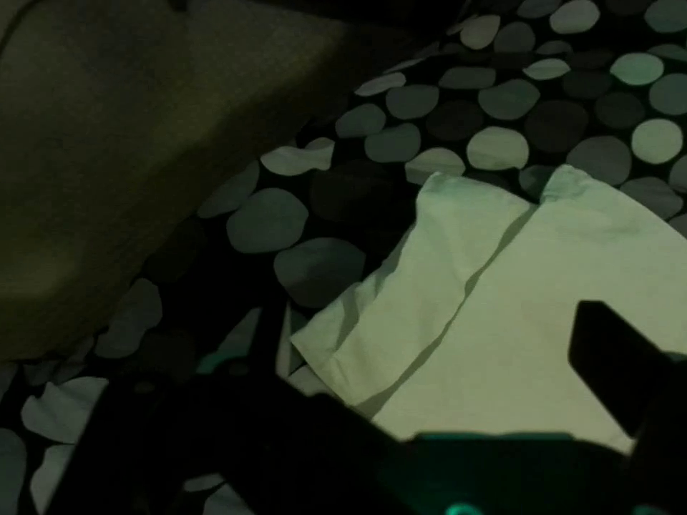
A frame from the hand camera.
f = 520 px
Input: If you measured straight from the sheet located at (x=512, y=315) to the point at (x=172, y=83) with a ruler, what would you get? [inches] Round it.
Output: Approximately 34 inches
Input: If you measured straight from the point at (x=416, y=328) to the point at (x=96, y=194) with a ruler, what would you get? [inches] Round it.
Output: Approximately 33 inches
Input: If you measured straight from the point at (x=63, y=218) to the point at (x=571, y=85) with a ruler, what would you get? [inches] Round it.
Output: Approximately 36 inches
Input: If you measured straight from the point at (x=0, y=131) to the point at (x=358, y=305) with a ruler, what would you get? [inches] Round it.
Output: Approximately 36 inches
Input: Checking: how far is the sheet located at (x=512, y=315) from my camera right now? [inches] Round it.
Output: Approximately 16 inches
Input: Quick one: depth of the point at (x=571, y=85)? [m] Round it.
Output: Approximately 0.49 meters
